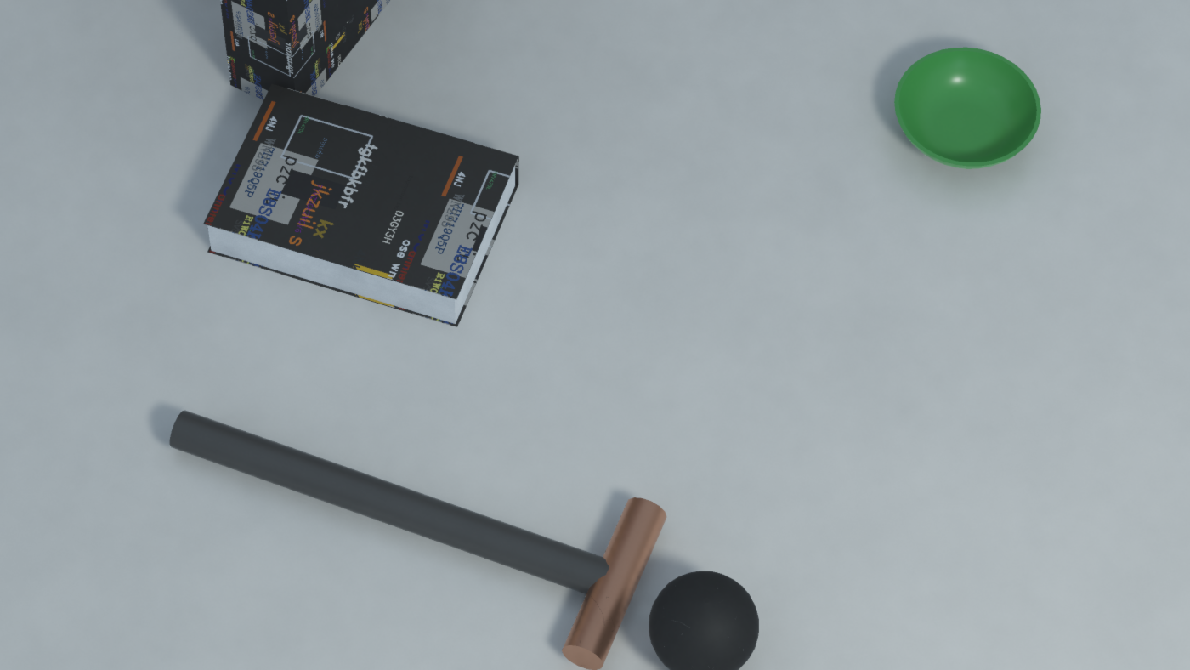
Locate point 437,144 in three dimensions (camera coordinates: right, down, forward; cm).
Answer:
(-10.4, -12.6, 218.2)

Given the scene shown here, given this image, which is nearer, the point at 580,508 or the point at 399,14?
the point at 580,508

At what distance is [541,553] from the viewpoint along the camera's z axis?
203.1cm

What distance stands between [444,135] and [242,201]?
0.141m

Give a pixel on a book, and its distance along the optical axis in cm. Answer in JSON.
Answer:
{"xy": [363, 204], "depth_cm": 215.5}

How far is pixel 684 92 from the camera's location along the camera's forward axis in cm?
225.0

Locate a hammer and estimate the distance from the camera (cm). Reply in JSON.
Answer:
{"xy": [453, 525], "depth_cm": 204.1}

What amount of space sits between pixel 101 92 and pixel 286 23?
0.170m

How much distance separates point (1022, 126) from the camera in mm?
2223

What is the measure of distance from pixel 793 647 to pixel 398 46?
0.523 metres

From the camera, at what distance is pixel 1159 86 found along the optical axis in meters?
2.261

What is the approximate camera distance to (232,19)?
217.7 centimetres

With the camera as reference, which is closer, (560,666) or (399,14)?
(560,666)

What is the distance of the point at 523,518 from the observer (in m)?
2.073

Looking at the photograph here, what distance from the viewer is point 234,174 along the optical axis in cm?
216.5

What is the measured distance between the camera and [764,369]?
213.4 cm

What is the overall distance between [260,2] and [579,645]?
1.556 ft

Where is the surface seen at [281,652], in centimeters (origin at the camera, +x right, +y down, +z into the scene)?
(-19.1, 19.3, 202.0)
